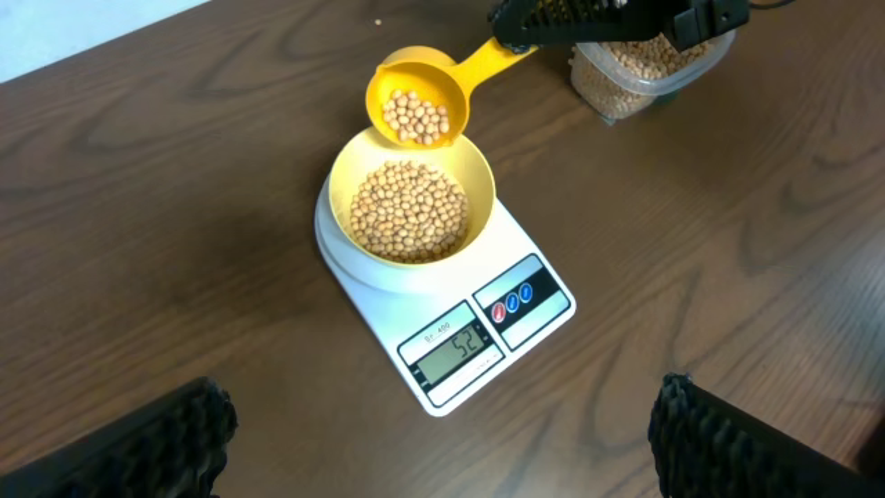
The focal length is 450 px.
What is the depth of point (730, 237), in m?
0.437
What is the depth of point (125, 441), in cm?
6.7
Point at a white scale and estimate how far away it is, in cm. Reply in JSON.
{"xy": [457, 318], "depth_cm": 35.3}
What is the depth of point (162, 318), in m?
0.348
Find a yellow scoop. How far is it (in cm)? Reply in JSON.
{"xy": [419, 69], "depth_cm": 26.3}
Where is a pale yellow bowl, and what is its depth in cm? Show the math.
Pixel: (367, 151)
Endpoints: (329, 192), (492, 207)
Span in the image = √((492 - 329)² + (207 - 192)²) = 164 px
True span ≈ 11.8 cm
Depth = focal length · true span / span in the image = 450 · 11.8 / 164 = 32.4 cm
